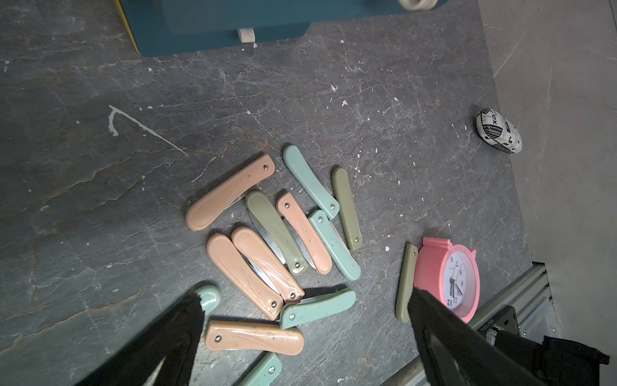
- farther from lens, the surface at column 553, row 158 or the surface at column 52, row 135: The surface at column 553, row 158.
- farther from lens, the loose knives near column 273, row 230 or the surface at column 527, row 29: The surface at column 527, row 29.
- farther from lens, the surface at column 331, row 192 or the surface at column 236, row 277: The surface at column 331, row 192.
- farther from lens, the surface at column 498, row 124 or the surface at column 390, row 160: The surface at column 498, row 124.
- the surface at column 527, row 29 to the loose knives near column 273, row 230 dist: 749 millimetres.
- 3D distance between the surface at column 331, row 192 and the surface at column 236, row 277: 144 millimetres.
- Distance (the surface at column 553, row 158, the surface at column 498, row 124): 217 millimetres.
